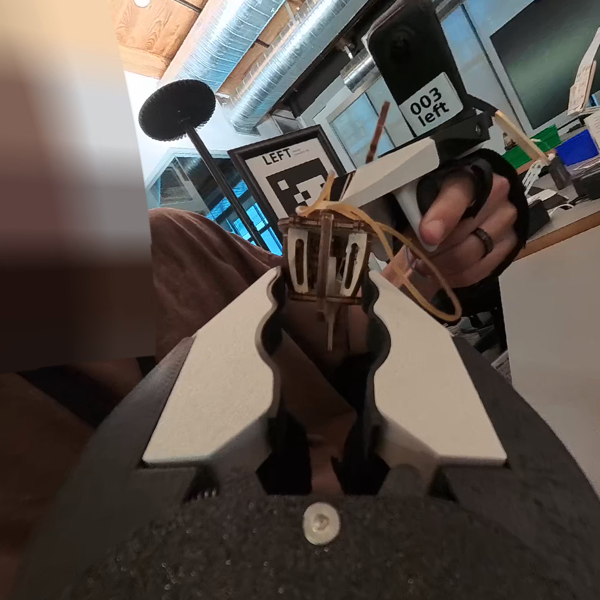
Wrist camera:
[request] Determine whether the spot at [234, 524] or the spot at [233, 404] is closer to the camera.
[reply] spot at [234, 524]
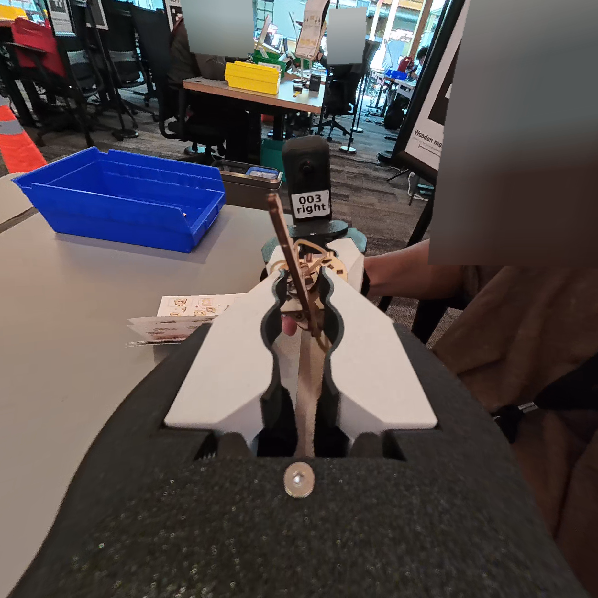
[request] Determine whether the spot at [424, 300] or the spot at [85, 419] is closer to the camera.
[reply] spot at [85, 419]
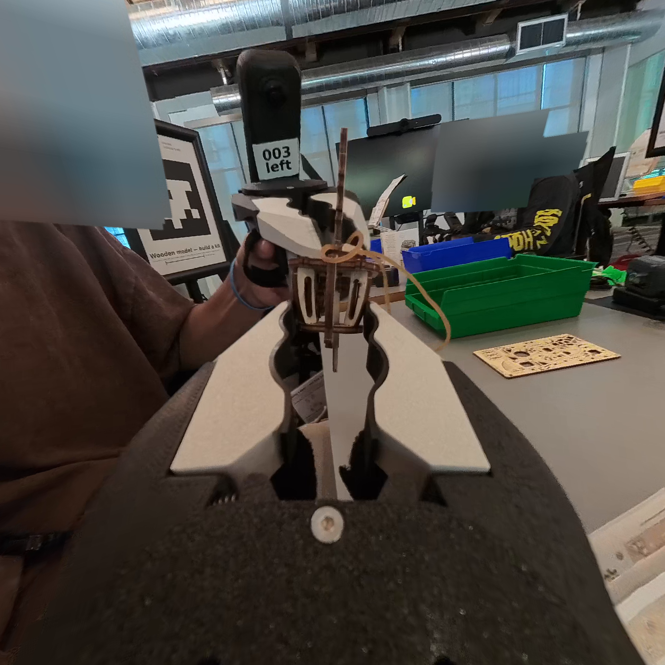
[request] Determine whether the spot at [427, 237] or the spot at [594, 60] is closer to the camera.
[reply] spot at [427, 237]
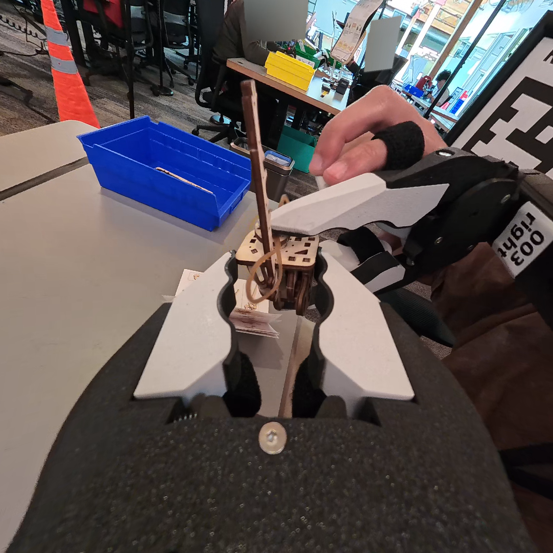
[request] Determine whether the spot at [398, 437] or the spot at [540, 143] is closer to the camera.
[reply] spot at [398, 437]
